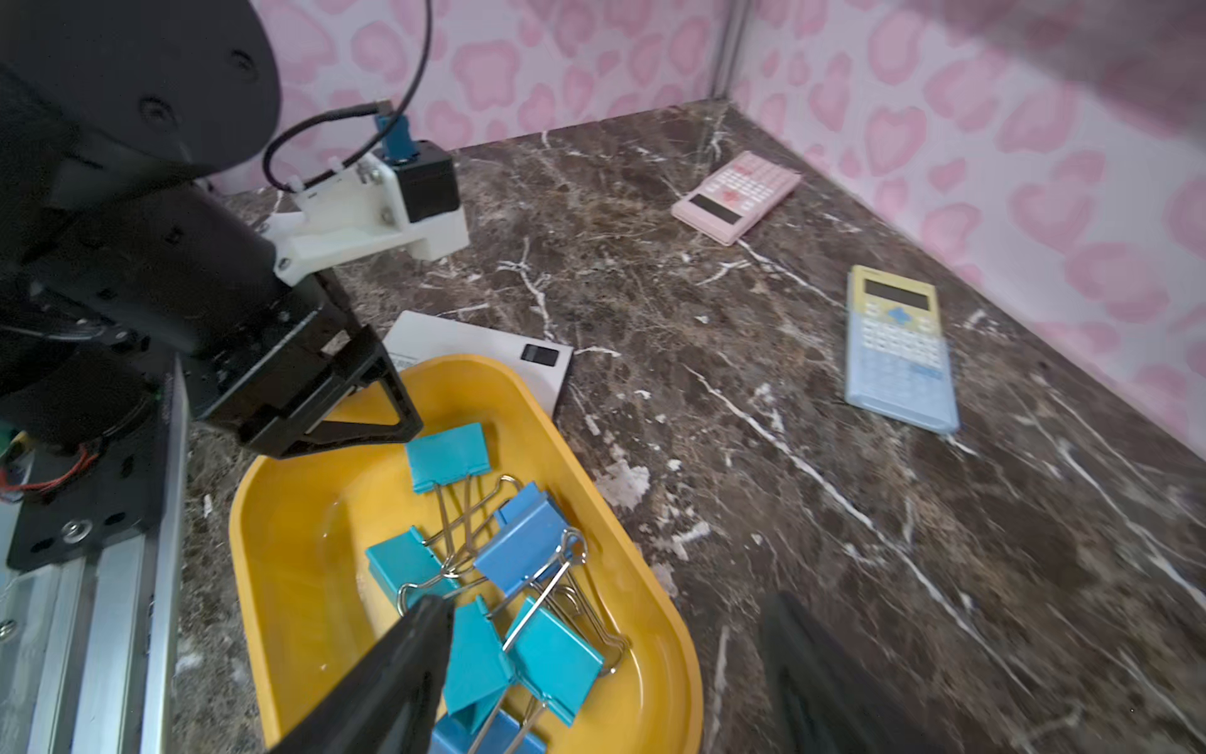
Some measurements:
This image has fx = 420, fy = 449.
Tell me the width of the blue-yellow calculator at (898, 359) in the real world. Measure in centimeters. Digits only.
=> 8.8
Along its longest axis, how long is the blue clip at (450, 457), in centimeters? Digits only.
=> 5.0
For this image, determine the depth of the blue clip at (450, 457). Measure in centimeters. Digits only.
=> 28.6
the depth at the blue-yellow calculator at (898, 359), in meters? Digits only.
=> 0.361
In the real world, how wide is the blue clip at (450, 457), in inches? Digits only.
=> 1.3
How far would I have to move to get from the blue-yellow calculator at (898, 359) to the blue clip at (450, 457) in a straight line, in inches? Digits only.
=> 14.6
